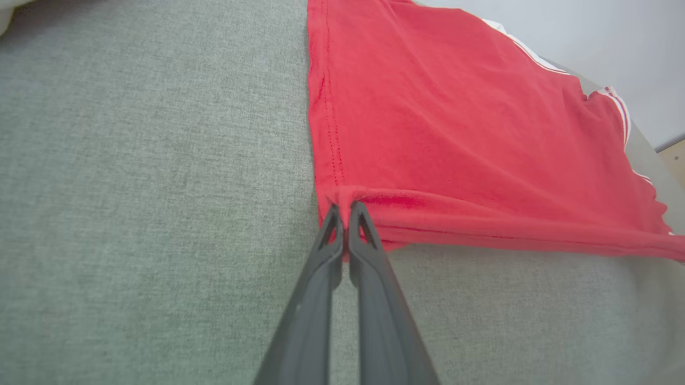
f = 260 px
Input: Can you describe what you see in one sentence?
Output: My gripper's two dark fingers are pinching the edge of a red garment with white trim, which lies on a grey-green fabric surface.
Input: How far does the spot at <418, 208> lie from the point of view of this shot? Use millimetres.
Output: 159 mm
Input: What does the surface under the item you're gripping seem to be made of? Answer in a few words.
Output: Woven fabric
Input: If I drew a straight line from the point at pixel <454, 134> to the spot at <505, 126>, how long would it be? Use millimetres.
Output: 68 mm
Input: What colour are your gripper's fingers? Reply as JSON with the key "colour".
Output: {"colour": "dark grey"}
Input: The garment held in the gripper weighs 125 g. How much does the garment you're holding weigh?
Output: The garment I'm holding weighs 125 g.
